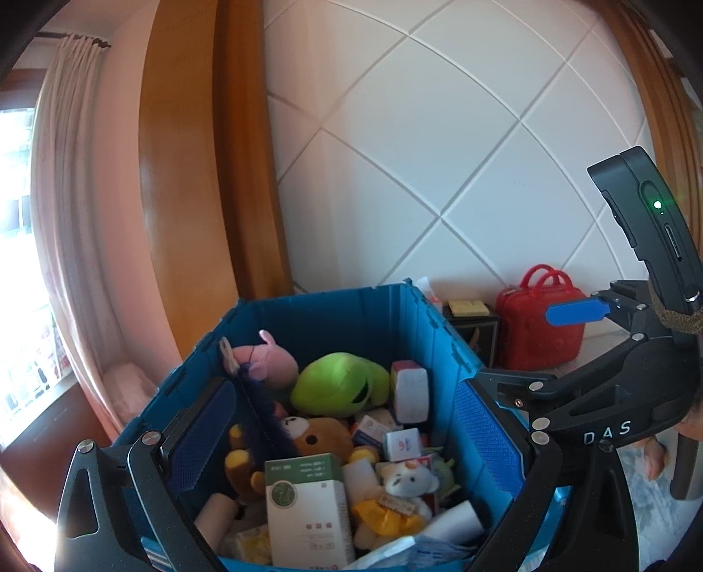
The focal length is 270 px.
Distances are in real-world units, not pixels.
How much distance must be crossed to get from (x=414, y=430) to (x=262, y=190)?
2.003 ft

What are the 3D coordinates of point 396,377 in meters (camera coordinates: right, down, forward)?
(0.080, 0.123, 0.417)

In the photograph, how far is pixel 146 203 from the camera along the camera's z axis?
1.975ft

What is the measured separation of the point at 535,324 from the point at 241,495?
2.355 feet

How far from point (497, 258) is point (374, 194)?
401mm

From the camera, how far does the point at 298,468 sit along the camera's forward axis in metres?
0.23

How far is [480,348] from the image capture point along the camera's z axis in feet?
2.17

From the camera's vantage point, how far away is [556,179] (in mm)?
584

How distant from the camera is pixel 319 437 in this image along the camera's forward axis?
0.991ft

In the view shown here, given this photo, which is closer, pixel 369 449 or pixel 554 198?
pixel 369 449

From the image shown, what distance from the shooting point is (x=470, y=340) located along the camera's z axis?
653 millimetres

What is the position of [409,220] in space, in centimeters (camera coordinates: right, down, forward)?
(17.0, -21.8, 70.1)

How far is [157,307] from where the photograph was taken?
931 millimetres

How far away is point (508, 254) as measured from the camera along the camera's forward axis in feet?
2.27

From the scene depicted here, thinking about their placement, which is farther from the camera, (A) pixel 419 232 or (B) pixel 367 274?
(B) pixel 367 274

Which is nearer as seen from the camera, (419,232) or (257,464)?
(257,464)

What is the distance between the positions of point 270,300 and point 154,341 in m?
0.81
